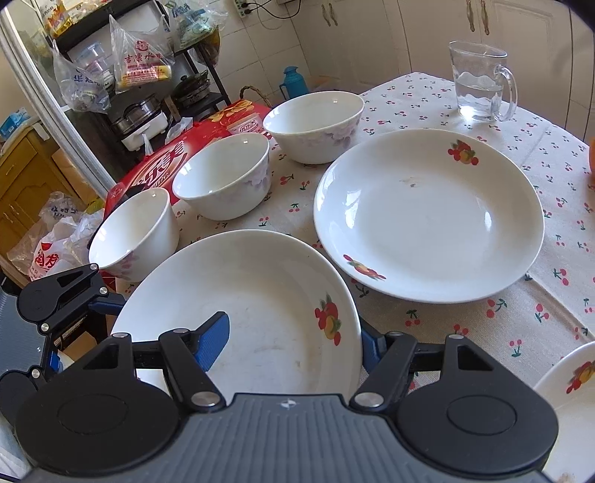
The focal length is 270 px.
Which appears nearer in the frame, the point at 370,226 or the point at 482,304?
the point at 482,304

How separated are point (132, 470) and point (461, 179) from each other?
278 mm

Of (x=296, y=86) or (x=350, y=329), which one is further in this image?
(x=296, y=86)

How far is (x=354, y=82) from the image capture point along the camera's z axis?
1.360 metres

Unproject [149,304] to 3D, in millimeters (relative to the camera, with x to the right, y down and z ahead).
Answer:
(-95, 34, 172)

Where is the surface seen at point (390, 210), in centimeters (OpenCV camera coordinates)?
(8.7, -3.8, 22.2)

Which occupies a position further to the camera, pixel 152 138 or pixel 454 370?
pixel 152 138

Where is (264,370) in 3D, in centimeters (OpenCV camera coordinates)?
(-1.2, 6.2, 14.1)

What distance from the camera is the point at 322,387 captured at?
0.121 m

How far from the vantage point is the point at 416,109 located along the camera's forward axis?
0.311 meters

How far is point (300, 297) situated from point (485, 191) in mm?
185

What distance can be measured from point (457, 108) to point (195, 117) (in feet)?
4.171

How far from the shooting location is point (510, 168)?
168mm

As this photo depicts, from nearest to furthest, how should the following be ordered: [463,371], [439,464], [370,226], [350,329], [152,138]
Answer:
[439,464]
[463,371]
[350,329]
[370,226]
[152,138]

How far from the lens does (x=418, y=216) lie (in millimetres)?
208

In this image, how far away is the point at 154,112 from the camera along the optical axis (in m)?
1.021

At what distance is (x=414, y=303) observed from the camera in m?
0.168

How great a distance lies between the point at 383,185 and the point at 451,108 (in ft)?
0.677

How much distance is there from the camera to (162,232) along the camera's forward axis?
0.237 meters

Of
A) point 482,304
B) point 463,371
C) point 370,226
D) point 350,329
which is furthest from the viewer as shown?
point 370,226

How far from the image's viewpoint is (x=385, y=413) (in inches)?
2.12

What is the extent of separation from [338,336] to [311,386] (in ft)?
0.099

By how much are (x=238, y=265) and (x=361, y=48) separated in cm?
148.0
